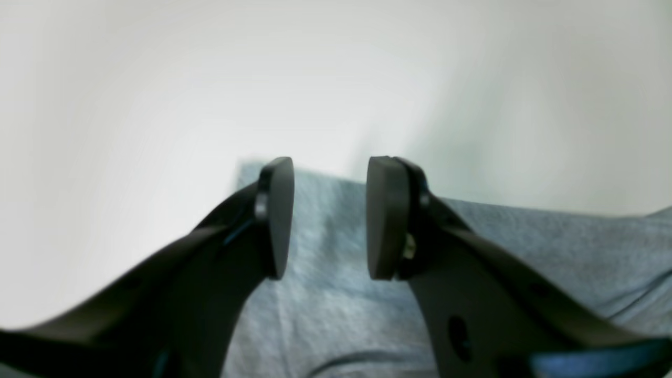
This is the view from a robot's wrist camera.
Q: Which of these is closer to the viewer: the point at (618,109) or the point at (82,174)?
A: The point at (82,174).
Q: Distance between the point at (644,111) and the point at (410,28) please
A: Around 23.2 centimeters.
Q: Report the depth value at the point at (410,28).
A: Around 23.9 centimeters.
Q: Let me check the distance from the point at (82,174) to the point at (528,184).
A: Around 35.0 centimeters.
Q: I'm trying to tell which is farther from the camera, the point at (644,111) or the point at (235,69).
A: The point at (644,111).
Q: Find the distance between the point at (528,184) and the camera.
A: Around 24.5 centimeters.
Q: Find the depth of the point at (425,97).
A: Around 24.1 centimeters.
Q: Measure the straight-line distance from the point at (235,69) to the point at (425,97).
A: Around 15.4 centimeters.
